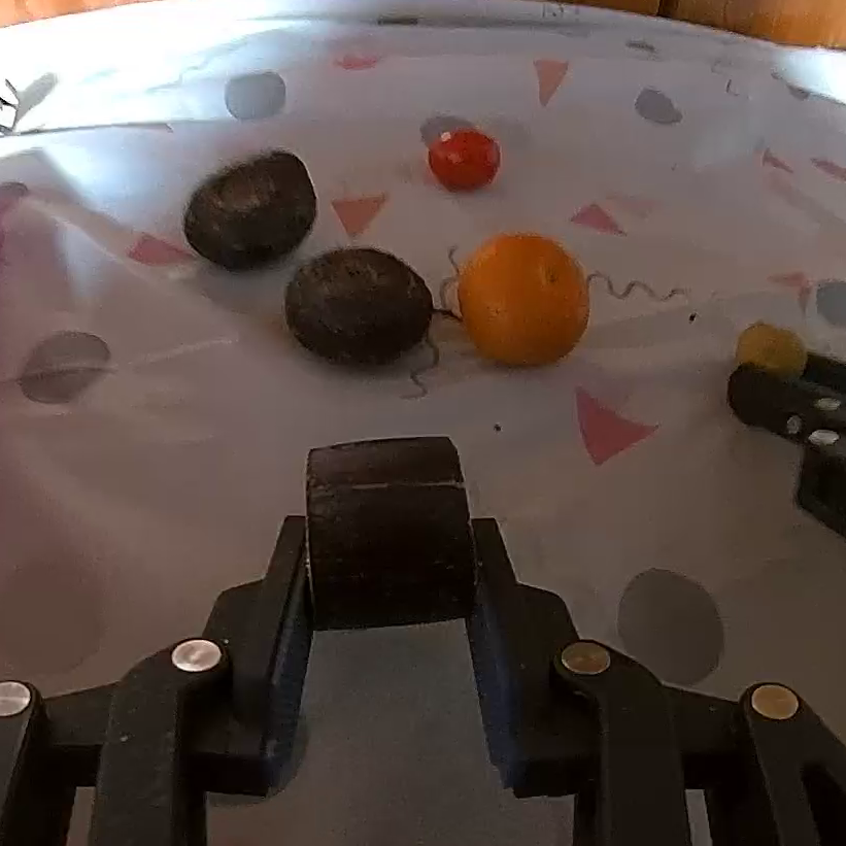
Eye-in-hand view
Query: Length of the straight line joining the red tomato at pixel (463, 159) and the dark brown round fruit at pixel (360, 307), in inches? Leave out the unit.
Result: 4.5
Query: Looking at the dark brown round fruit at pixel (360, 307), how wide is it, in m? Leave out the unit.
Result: 0.043
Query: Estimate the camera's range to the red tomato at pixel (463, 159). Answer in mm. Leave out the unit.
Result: 258
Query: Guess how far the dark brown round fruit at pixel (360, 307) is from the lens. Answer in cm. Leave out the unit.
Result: 17.8
